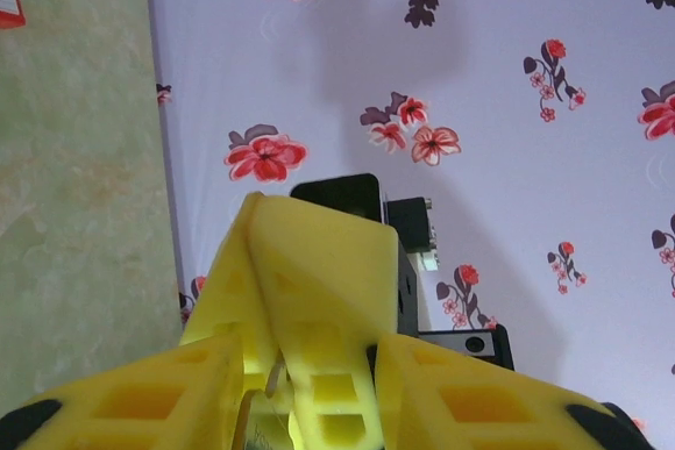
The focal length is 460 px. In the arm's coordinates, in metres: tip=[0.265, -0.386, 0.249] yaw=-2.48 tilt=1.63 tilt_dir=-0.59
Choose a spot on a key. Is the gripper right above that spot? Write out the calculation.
Key: at (262, 425)
Spot straight below the gripper: (310, 328)
Offset right in the picture ≈ 0.018 m, after correcting for the viewing angle (in raw pixels, the point is left of the landing spot)
Offset up in the picture ≈ -0.004 m
Picture right, in the arm's axes = (cos(yaw), sin(yaw)) = (cos(-2.48), sin(-2.48)) = (-0.789, -0.614)
Picture up, in the arm's axes = (-sin(yaw), cos(yaw)) = (0.614, -0.789)
Move = offset right × picture right + offset up × picture up = 0.018 × (-0.789, -0.614) + (-0.004) × (0.614, -0.789) = (-0.017, -0.008) m
Target = tip + move = (0.265, -0.386) + (-0.017, -0.008) = (0.248, -0.394) m
Length of the move = √((-0.017)² + (-0.008)²) = 0.019 m
Lined up (within 0.02 m)? 0.019 < 0.02, so yes
